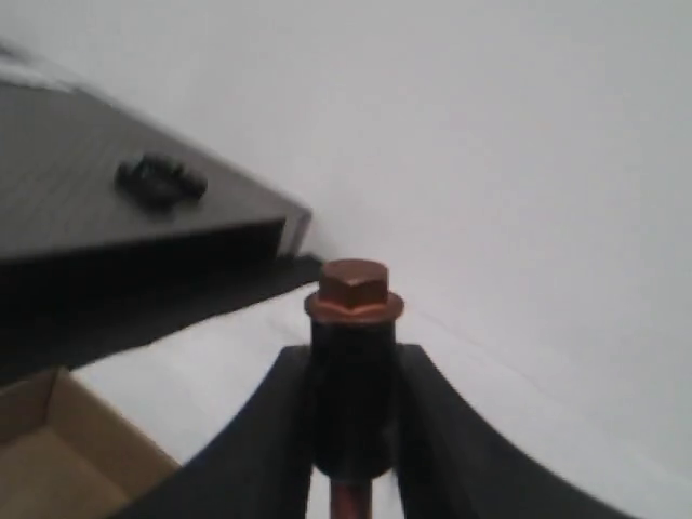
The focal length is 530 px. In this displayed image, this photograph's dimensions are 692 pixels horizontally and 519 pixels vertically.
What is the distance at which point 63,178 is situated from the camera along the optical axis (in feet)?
1.748

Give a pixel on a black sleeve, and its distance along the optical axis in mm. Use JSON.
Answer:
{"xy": [351, 423], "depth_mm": 105}

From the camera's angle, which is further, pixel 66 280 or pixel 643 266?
pixel 643 266

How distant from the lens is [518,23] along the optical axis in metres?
0.587

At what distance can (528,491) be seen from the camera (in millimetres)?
66

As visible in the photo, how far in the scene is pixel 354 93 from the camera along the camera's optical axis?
2.300 ft

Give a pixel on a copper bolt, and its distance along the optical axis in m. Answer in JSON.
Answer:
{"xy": [354, 295], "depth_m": 0.103}

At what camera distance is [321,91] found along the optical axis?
72.3cm

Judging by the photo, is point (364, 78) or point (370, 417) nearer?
point (370, 417)

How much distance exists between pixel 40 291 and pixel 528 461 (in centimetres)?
45.0

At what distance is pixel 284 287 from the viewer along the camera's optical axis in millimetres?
625

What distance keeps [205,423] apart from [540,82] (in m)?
0.478

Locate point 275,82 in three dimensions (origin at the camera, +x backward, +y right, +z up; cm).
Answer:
(-75.8, -10.2, 21.8)

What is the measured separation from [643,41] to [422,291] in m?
0.374

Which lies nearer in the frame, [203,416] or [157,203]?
[203,416]

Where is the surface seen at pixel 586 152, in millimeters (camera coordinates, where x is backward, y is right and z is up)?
(-574, 256, 89)

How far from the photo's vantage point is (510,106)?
60.6 centimetres

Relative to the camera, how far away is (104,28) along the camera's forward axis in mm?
928

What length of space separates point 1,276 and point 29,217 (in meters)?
0.068
